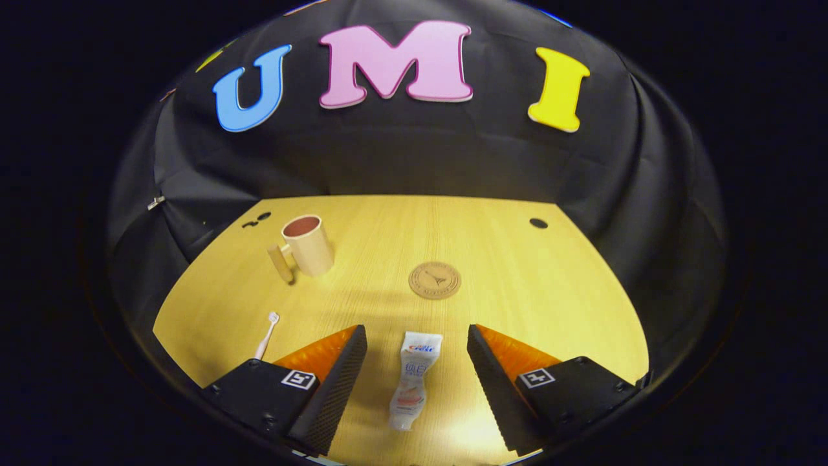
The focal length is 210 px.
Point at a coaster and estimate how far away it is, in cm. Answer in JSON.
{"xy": [435, 280], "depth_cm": 35.1}
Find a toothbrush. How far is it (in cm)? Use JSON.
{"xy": [261, 349], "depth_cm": 20.7}
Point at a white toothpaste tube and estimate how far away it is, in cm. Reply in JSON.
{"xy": [413, 380], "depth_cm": 20.2}
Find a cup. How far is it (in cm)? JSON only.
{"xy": [308, 245], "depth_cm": 32.0}
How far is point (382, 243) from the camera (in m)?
0.446
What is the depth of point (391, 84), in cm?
34.8
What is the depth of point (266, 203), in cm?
62.7
